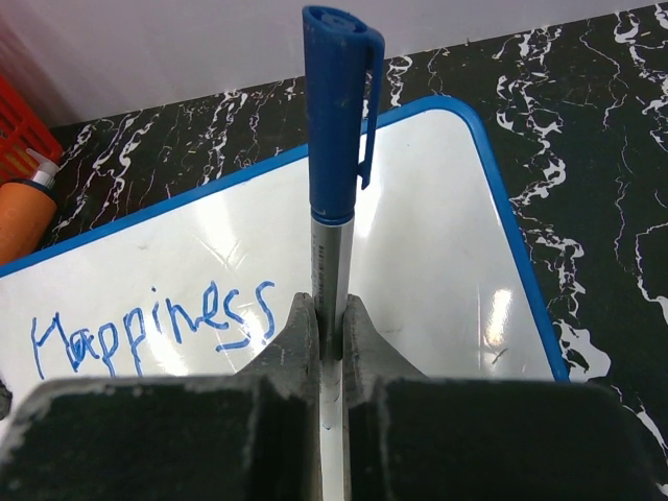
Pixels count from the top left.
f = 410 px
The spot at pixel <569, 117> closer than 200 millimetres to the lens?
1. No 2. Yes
1. No
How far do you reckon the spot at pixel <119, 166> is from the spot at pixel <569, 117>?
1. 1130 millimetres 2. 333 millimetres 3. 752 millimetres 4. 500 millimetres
4. 500 millimetres
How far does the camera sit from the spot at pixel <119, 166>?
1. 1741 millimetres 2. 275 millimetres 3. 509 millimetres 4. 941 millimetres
3. 509 millimetres
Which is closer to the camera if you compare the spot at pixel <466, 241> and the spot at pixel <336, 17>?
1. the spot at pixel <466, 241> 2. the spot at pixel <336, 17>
2. the spot at pixel <336, 17>
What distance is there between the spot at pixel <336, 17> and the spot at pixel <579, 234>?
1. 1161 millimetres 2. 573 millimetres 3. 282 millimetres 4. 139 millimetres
3. 282 millimetres
